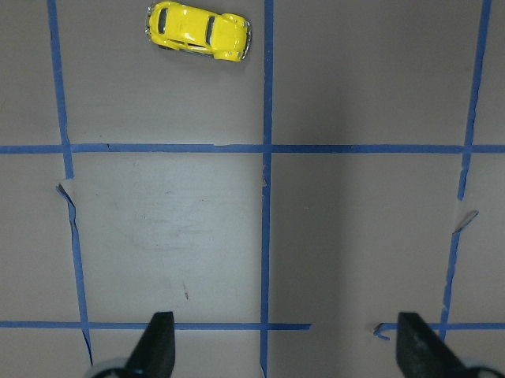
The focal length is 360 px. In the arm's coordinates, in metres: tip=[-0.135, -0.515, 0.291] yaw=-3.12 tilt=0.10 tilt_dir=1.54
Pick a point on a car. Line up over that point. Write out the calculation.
Car: pixel (176, 27)
Where the gripper would land: (265, 188)
Error right in the image ≈ -0.095 m
Error up in the image ≈ 0.182 m
Image right, in the arm's axes = (cos(yaw), sin(yaw)) = (cos(-3.12), sin(-3.12)) = (-1.000, -0.022)
Image up, in the arm's axes = (-sin(yaw), cos(yaw)) = (0.022, -1.000)
Move = error right × image right + error up × image up = -0.095 × (-1.000, -0.022) + 0.182 × (0.022, -1.000) = (0.099, -0.180) m
New position = tip + move = (-0.135, -0.515) + (0.099, -0.180) = (-0.036, -0.695) m
Distance to move = √(0.099² + (-0.180)²) = 0.205 m
Lined up already (within 0.02 m)? 0.205 ≥ 0.02, so no
